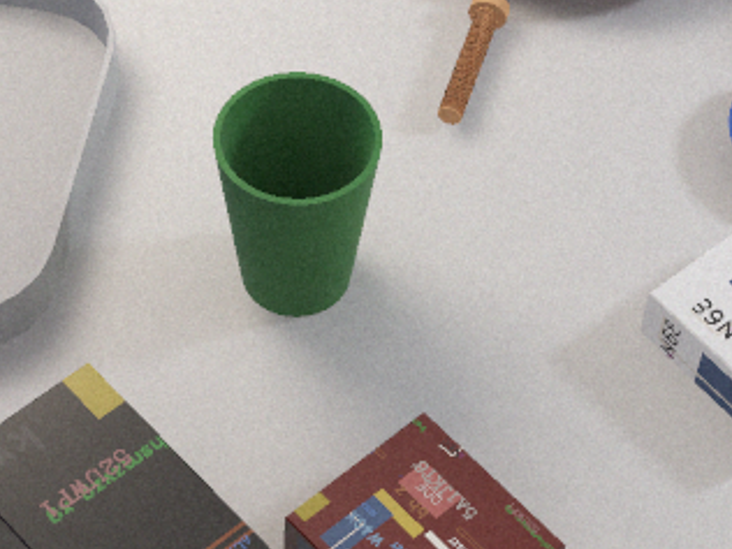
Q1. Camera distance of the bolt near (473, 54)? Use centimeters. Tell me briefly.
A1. The bolt near (473, 54) sits about 106.2 centimeters away.

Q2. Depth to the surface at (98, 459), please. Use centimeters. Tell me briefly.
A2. It's roughly 86.4 centimeters from the lens.

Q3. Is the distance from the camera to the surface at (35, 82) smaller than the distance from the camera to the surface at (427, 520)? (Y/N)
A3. N

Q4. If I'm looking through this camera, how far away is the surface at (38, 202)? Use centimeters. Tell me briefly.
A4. Roughly 101.8 centimeters.

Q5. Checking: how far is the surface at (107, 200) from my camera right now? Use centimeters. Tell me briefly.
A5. Maybe 102.4 centimeters.

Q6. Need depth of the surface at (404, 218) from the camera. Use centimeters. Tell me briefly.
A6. Looks like 102.3 centimeters.

